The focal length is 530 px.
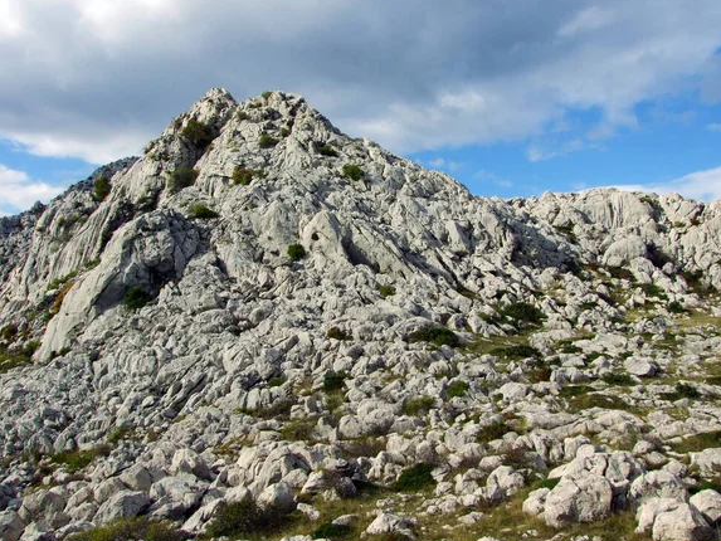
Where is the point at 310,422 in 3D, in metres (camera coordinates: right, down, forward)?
(-2.71, 8.15, 28.50)

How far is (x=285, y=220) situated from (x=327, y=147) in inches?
787

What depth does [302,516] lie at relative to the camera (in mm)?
18549

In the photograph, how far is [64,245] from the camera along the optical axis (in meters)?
60.6

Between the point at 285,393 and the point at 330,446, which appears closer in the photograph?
the point at 330,446

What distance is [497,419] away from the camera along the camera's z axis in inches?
989

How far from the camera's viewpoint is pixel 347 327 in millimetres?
39277

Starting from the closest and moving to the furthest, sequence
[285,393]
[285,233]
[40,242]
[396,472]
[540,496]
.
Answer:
[540,496], [396,472], [285,393], [285,233], [40,242]

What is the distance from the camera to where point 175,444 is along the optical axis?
90.3ft

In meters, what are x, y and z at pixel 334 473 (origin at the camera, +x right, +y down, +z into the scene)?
(-1.05, 8.05, 21.00)

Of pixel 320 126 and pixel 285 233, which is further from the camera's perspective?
pixel 320 126

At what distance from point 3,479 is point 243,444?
43.3 ft

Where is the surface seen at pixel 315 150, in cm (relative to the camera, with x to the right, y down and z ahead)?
(-581, -1541, 6819)

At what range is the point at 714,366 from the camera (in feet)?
107

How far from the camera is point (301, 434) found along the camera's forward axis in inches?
1066

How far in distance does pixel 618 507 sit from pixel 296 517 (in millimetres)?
10374

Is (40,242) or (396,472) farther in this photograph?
(40,242)

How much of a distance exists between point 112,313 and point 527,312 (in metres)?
35.1

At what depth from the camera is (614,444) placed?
68.7ft

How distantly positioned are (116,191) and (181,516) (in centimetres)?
5758

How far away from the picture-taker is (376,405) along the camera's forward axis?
93.9 ft

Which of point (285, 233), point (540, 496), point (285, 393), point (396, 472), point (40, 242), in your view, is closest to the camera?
point (540, 496)

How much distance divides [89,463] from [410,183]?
4842cm
